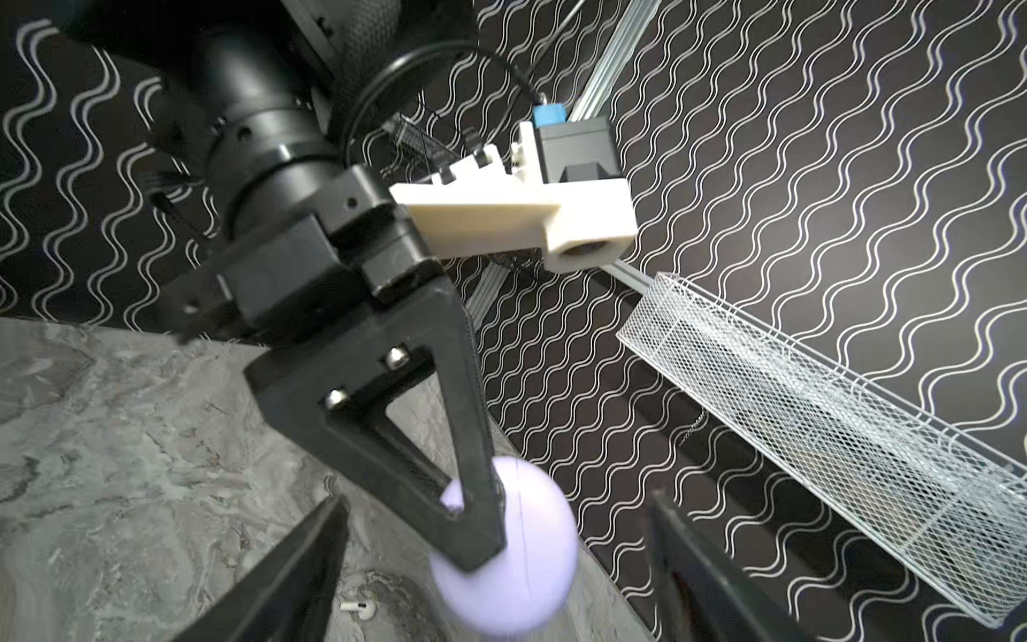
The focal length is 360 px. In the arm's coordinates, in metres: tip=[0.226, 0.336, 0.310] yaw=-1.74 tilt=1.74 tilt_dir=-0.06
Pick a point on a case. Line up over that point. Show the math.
Case: at (516, 560)
Spot straight below the gripper: below the image
Error right in the image ≈ 0.020 m
Error up in the image ≈ 0.009 m
Image right, in the arm's axes = (cos(yaw), sin(yaw)) = (cos(-1.74), sin(-1.74)) = (-0.168, -0.986)
Image up, in the arm's axes = (-sin(yaw), cos(yaw)) = (0.986, -0.168)
Move = error right × image right + error up × image up = 0.020 × (-0.168, -0.986) + 0.009 × (0.986, -0.168) = (0.006, -0.021) m
New position = tip + move = (0.226, 0.336) + (0.006, -0.021) = (0.232, 0.315) m
Distance to move = √(0.006² + (-0.021)²) = 0.022 m
Already lined up (within 0.02 m)? 0.022 ≥ 0.02, so no
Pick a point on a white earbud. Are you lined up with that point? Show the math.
White earbud: at (356, 608)
Spot straight below the gripper: below the image
Error right in the image ≈ 0.028 m
Error up in the image ≈ 0.185 m
Image right, in the arm's axes = (cos(yaw), sin(yaw)) = (cos(-1.74), sin(-1.74)) = (-0.168, -0.986)
Image up, in the arm's axes = (-sin(yaw), cos(yaw)) = (0.986, -0.168)
Move = error right × image right + error up × image up = 0.028 × (-0.168, -0.986) + 0.185 × (0.986, -0.168) = (0.178, -0.059) m
New position = tip + move = (0.226, 0.336) + (0.178, -0.059) = (0.404, 0.277) m
Distance to move = √(0.178² + (-0.059)²) = 0.188 m
Lined up (within 0.02 m)? 0.188 ≥ 0.02, so no
